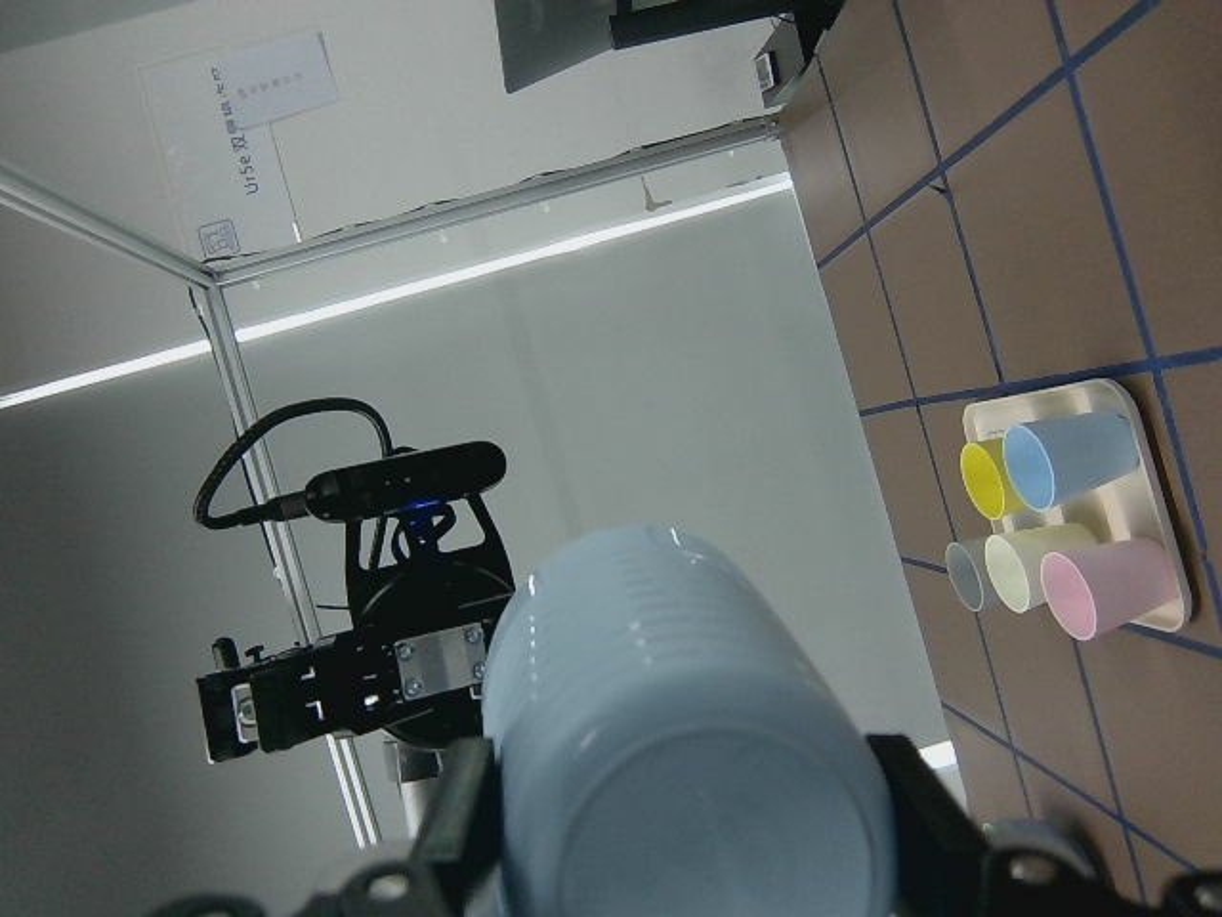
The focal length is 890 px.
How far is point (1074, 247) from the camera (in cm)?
74.0
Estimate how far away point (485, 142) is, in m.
2.492
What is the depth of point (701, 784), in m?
0.123
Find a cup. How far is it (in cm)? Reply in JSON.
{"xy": [1100, 587], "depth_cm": 70.9}
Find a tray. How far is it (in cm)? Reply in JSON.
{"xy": [1127, 507], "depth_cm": 76.7}
